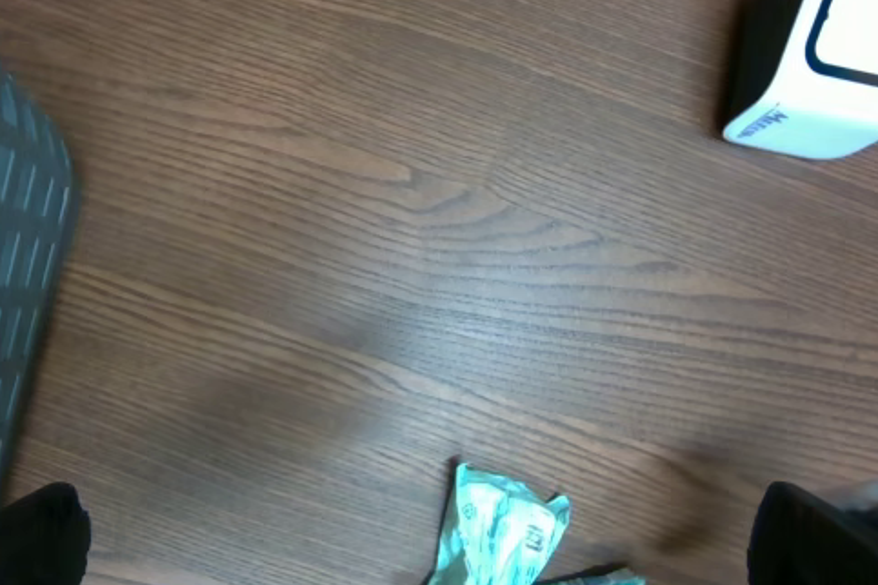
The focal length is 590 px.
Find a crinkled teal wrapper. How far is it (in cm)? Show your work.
Location: (502, 529)
Edges: (439, 551), (535, 581)
Size in the image = √((535 − 439)² + (581 − 551)²) = 101 px
Physical size ≈ 5.8 cm
Depth = focal length × physical size ÷ size in the image = 590 × 5.8 ÷ 101 = 33.9 cm
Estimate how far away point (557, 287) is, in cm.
38.4
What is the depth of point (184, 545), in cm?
36.3
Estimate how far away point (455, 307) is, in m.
0.38
